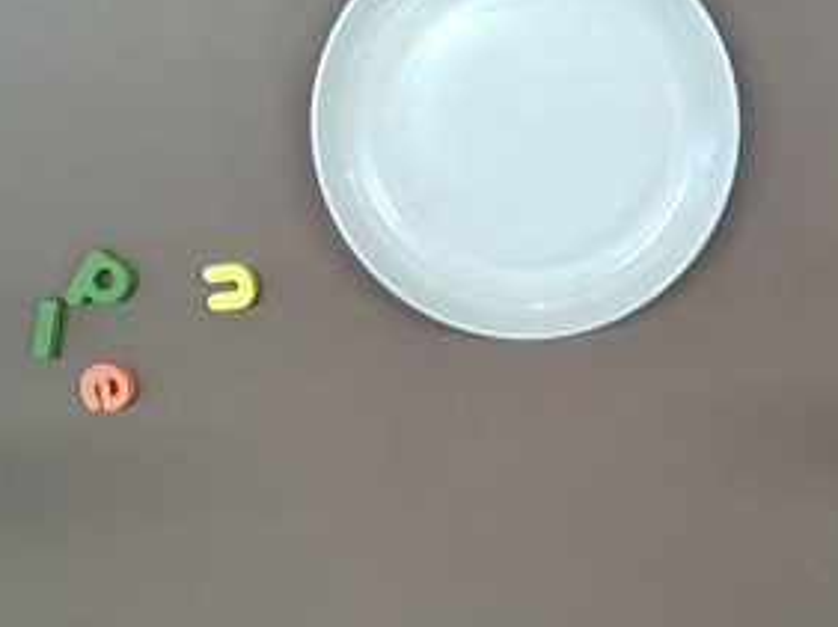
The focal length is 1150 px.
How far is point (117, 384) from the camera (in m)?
0.588
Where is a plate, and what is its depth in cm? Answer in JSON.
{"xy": [527, 123], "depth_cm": 55.4}
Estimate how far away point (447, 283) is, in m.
0.563
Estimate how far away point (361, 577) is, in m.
0.610
